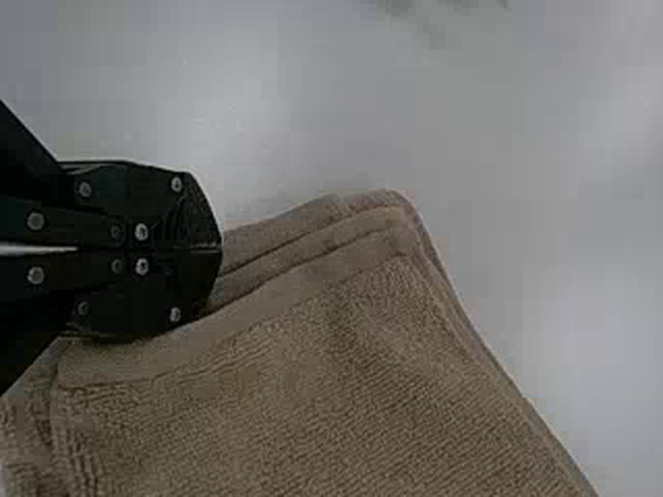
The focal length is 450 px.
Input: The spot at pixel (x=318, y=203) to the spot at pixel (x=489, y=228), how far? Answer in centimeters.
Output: 11.7 cm
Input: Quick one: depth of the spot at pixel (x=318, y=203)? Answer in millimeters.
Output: 239 mm
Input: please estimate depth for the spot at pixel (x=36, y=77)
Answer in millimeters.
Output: 247 mm
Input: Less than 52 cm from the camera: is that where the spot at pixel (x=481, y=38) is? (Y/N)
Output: Y
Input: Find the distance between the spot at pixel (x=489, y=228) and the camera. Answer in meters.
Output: 0.281 m
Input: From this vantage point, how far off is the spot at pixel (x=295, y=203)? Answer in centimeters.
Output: 25.2 cm
